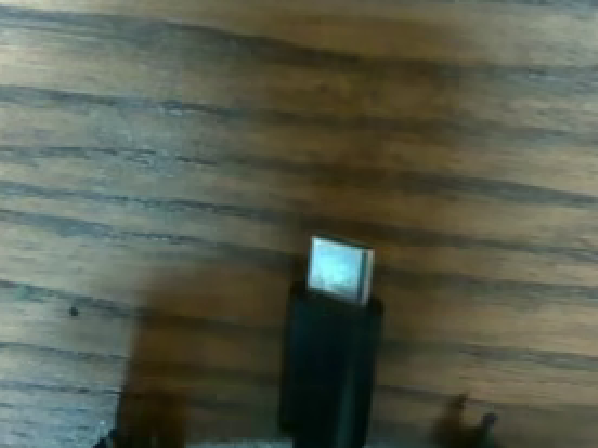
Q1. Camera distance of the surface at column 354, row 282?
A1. ~8.7 cm

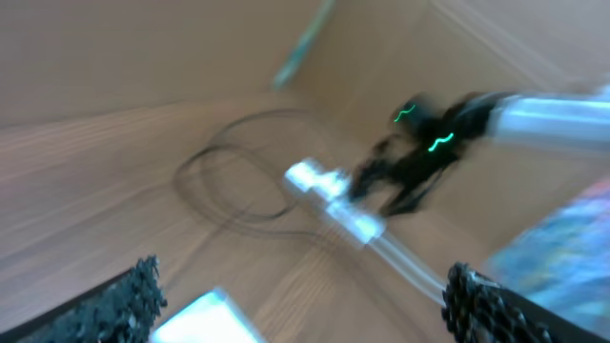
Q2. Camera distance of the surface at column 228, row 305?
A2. ~35.3 cm

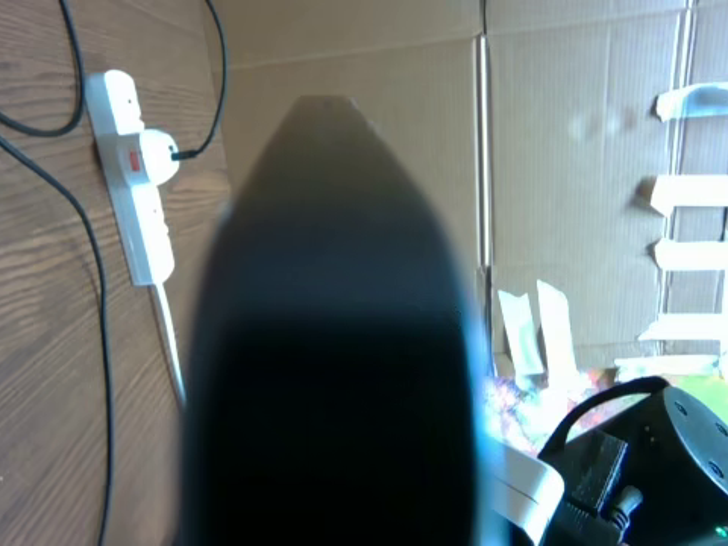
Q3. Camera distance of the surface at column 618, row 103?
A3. ~80.8 cm

